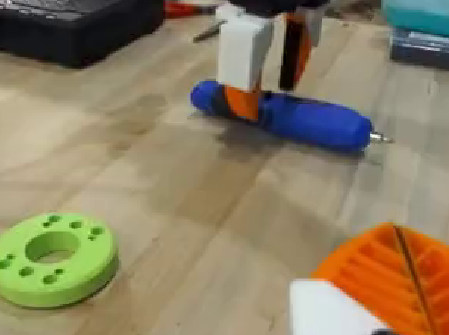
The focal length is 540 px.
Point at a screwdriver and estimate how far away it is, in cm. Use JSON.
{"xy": [326, 125], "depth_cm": 54.5}
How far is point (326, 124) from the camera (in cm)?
54.5
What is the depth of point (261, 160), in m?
0.546
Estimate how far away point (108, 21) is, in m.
0.724
